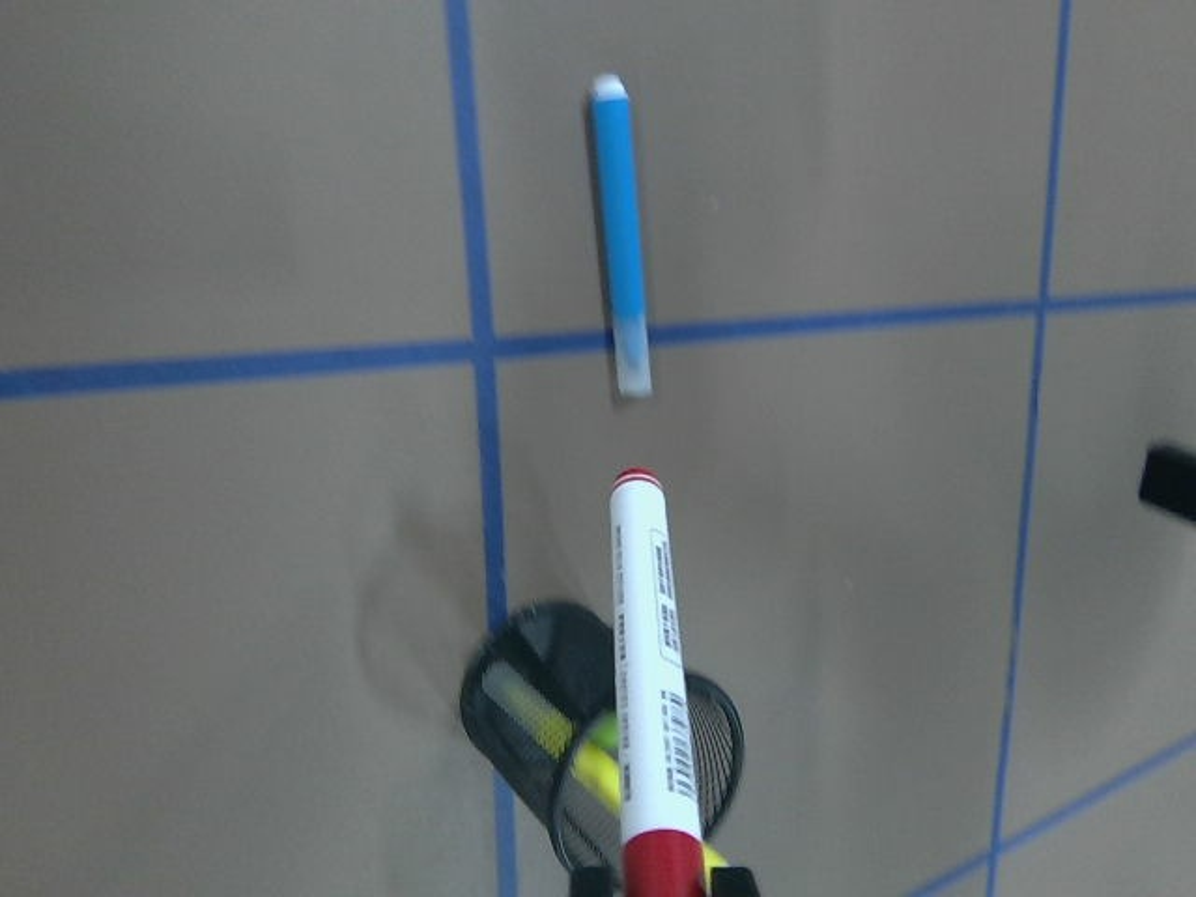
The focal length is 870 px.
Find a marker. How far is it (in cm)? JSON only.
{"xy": [608, 101], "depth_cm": 36.8}
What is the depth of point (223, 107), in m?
0.305
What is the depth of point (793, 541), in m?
0.488
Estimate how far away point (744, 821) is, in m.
0.507
